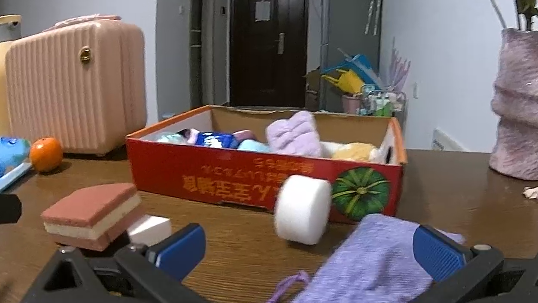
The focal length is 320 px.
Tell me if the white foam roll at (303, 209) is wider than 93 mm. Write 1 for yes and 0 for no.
0
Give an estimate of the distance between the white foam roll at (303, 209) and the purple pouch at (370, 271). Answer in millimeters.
approximately 77 mm
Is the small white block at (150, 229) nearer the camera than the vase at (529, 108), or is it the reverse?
the small white block
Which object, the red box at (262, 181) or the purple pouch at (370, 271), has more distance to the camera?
the red box
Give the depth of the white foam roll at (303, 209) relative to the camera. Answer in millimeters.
approximately 258 mm
